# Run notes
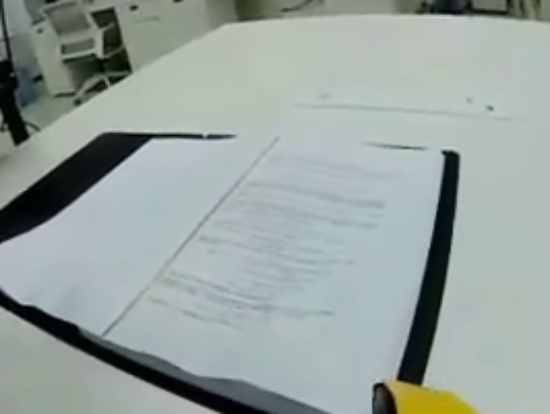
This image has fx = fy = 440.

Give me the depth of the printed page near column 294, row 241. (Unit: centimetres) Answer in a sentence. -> I'd say 33.5 cm.
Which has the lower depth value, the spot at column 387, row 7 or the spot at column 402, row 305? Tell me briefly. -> Closer: the spot at column 402, row 305
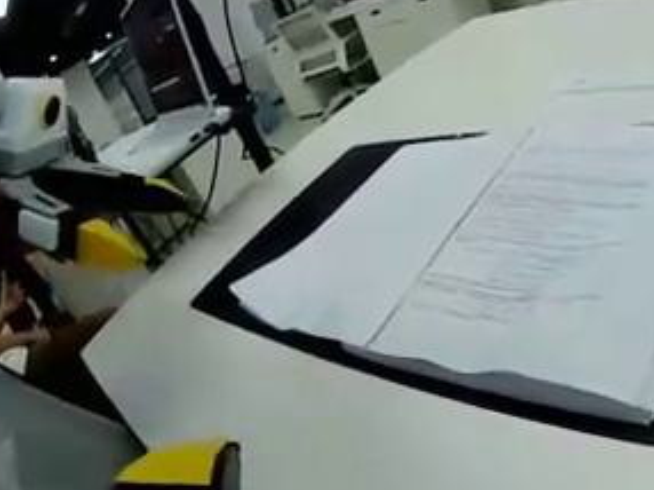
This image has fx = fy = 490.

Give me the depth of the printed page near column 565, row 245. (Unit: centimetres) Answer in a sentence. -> Its depth is about 29.6 cm.
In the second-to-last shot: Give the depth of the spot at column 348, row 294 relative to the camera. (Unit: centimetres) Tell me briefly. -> 28.2 cm from the camera.
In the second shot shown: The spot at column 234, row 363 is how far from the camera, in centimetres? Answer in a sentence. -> It's roughly 40.1 cm from the lens.
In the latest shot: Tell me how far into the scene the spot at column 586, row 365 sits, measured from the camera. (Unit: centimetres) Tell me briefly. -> Approximately 21.5 cm.
